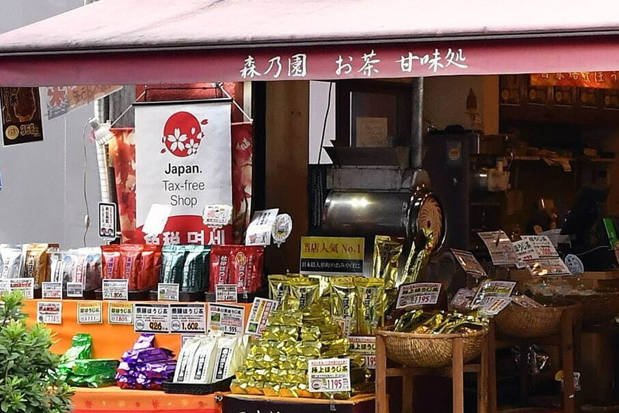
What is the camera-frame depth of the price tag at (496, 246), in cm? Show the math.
Edges: (491, 231), (509, 267)
True size across the view: about 27.2 cm
Size in the image = sqrt((509 - 491)^2 + (267 - 231)^2) = 40 px
Focal length: about 1560 px
Distance = focal length * true size / size in the image = 1560 * 27.2 / 40 = 1060.8 cm
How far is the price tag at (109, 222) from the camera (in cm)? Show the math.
Edges: (108, 202), (108, 243)
True size across the view: about 27.9 cm
Size in the image = 243 - 202 = 41 px
Distance = focal length * true size / size in the image = 1560 * 27.9 / 41 = 1061.6 cm
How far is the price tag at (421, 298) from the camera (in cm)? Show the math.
Edges: (396, 297), (441, 295)
True size across the view: about 26.5 cm
Size in the image = sqrt((441 - 396)^2 + (297 - 295)^2) = 45 px
Distance = focal length * true size / size in the image = 1560 * 26.5 / 45 = 918.7 cm
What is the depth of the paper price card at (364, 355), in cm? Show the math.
Edges: (369, 335), (369, 371)
True size across the view: about 20.4 cm
Size in the image = 371 - 335 = 36 px
Distance = focal length * true size / size in the image = 1560 * 20.4 / 36 = 884.0 cm
